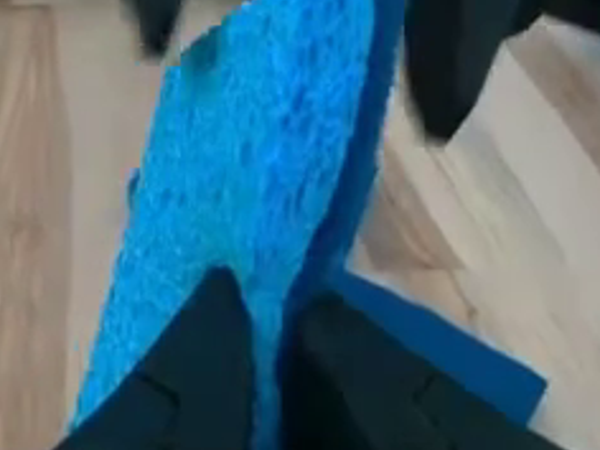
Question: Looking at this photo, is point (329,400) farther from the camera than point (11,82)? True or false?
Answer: False.

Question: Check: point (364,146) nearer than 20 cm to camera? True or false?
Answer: True.

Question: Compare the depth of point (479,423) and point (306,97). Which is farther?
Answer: Point (306,97).

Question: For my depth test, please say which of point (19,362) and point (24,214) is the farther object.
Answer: Point (24,214).

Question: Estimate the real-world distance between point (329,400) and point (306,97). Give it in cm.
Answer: Approx. 3.9 cm.

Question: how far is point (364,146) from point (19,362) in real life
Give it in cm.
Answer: Approx. 25.6 cm.

